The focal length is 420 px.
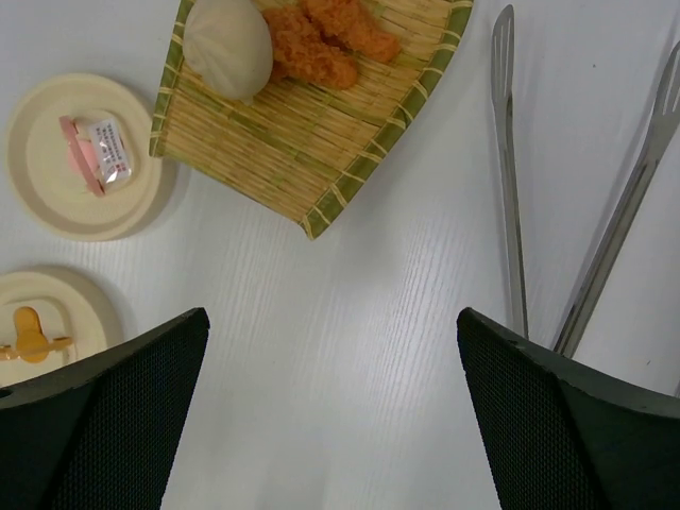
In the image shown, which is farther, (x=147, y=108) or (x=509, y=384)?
(x=147, y=108)

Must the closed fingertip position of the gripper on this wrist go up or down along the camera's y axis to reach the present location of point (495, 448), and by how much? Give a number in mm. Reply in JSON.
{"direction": "down", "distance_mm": 33}

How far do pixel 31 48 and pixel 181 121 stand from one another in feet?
0.439

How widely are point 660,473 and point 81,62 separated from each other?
371 millimetres

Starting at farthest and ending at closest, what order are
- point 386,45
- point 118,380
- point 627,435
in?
point 386,45
point 118,380
point 627,435

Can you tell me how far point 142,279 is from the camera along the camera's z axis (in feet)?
1.020

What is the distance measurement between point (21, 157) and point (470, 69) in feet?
1.049

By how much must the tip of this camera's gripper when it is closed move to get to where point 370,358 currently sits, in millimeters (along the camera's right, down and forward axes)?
(26, 55, 162)

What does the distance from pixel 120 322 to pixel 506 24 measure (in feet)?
1.150

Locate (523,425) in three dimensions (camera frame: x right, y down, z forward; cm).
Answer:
(4.3, 3.9, 9.7)

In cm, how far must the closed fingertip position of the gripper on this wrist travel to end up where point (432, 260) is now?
16.9

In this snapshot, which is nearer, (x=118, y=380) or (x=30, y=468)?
(x=30, y=468)

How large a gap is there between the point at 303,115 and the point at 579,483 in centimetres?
25.6

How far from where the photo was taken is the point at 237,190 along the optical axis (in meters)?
0.276

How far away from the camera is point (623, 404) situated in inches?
2.72

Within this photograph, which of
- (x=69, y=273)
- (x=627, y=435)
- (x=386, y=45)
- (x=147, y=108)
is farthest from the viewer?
(x=69, y=273)

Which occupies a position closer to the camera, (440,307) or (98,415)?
(98,415)

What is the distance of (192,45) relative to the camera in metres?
0.229

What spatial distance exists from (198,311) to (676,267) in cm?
32.8

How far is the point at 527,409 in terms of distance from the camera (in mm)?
95

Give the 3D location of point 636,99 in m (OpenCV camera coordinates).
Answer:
(0.205, -0.110, 0.283)

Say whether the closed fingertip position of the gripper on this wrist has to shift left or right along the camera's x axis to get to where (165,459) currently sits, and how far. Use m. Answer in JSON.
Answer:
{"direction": "left", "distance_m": 0.044}

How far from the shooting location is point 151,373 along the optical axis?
104mm

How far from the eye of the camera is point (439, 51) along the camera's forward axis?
0.255 meters

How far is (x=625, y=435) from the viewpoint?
63 mm

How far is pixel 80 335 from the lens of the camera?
0.304m

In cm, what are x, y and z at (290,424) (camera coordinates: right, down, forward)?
(-3.8, 12.8, 32.0)
